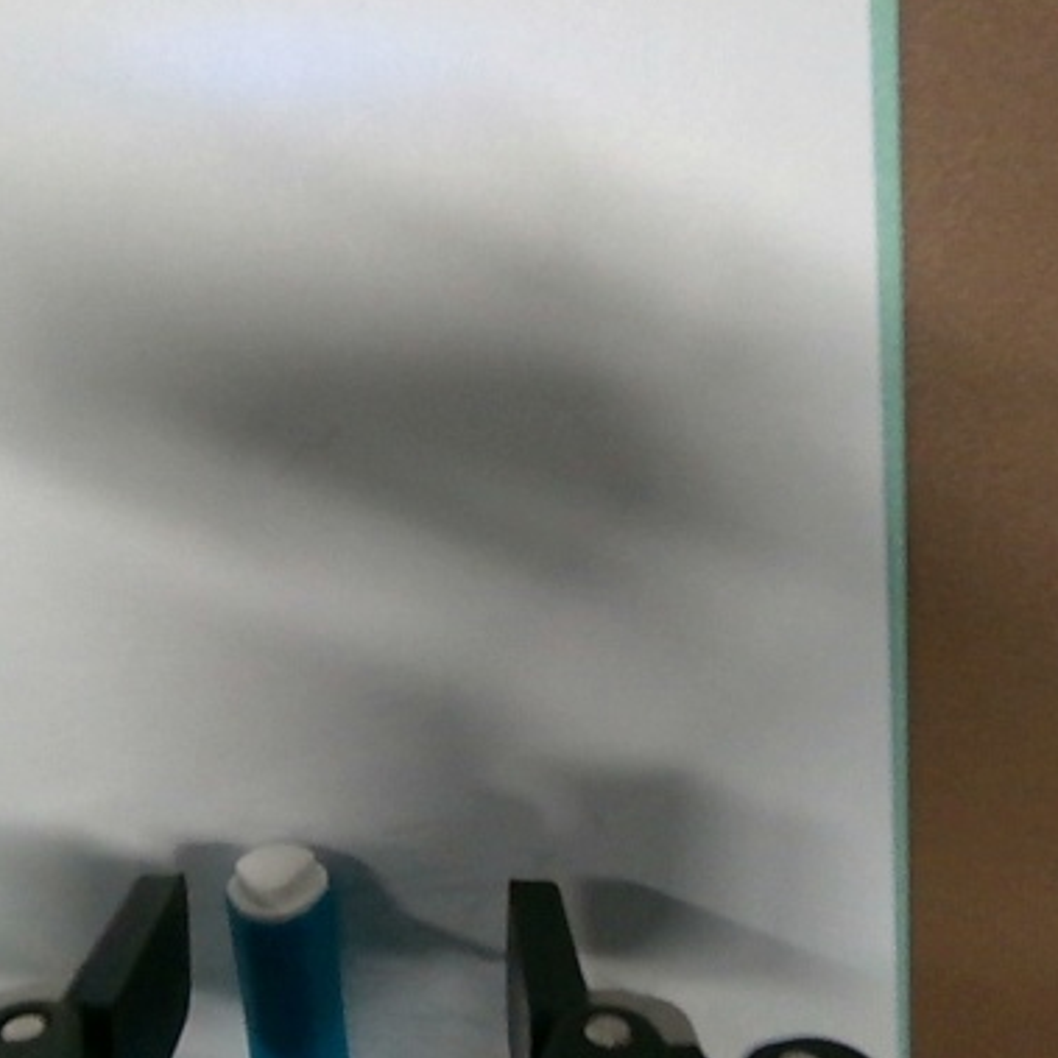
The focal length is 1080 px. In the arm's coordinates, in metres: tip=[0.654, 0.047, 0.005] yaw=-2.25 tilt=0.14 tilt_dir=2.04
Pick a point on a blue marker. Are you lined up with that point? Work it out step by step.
Blue marker: at (294, 1045)
Where the gripper would land: (357, 927)
Gap right in the image ≈ -0.009 m
Gap up in the image ≈ -0.014 m
Image right, in the arm's axes = (cos(yaw), sin(yaw)) = (cos(-2.25), sin(-2.25)) = (-0.628, -0.778)
Image up, in the arm's axes = (-sin(yaw), cos(yaw)) = (0.778, -0.628)
Move = gap right × image right + gap up × image up = -0.009 × (-0.628, -0.778) + (-0.014) × (0.778, -0.628) = (-0.005, 0.016) m
Target = tip + move = (0.654, 0.047) + (-0.005, 0.016) = (0.649, 0.063) m
Distance to move = √((-0.005)² + 0.016²) = 0.017 m
Lined up (within 0.02 m)? 0.017 < 0.02, so yes
